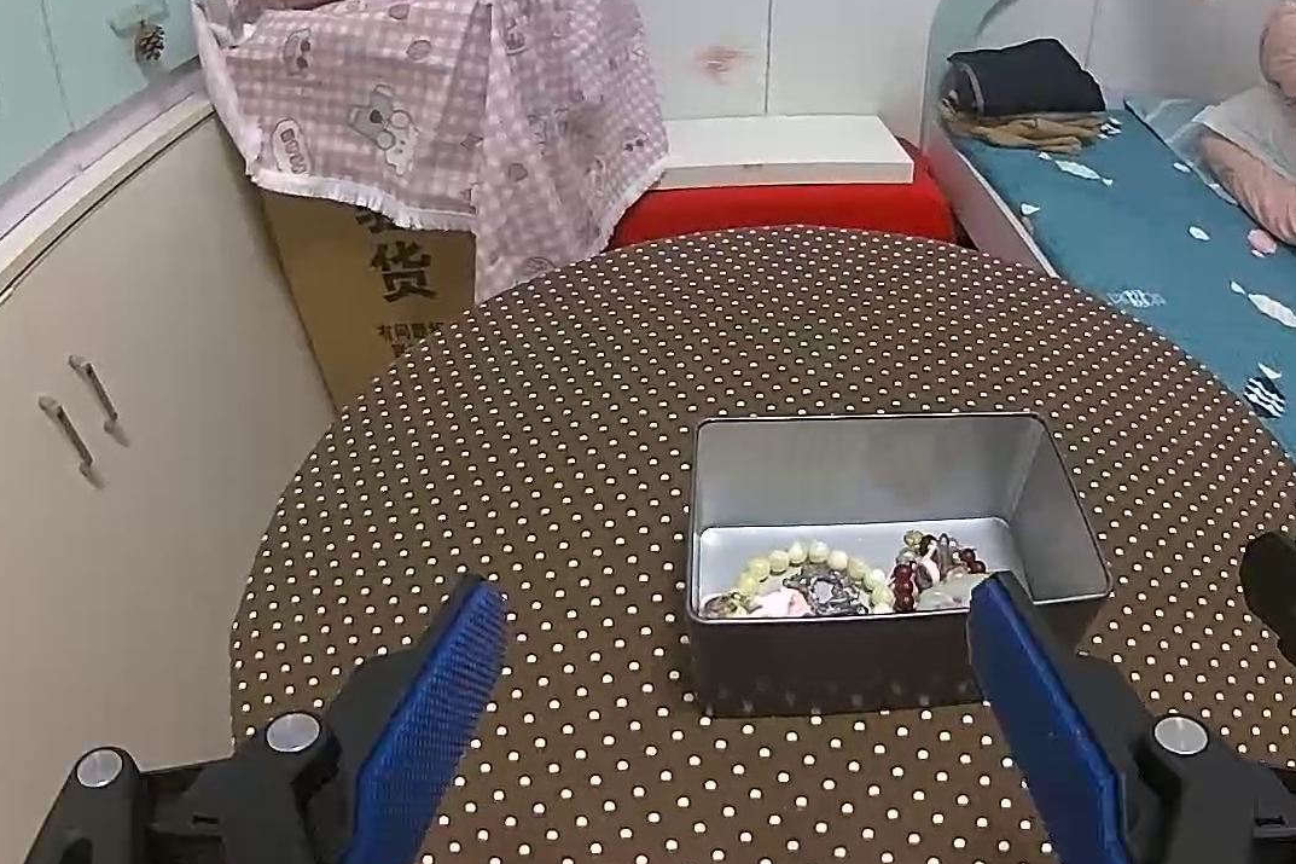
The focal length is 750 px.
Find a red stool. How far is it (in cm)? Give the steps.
Position in the image: (904, 210)
Endpoints: (642, 198), (941, 192)
Apparent span = sqrt((941 - 642)^2 + (198 - 192)^2) = 299 px
Physical span: about 61.9 cm
Distance from the camera = focal length * physical span / apparent span = 750 * 61.9 / 299 = 155.3 cm
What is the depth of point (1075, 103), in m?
1.416
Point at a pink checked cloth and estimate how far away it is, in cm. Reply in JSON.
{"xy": [474, 85], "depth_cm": 85.4}
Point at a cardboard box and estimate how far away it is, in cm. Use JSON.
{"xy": [373, 286], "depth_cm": 107.7}
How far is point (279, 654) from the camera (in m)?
0.273
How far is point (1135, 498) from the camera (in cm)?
34.6
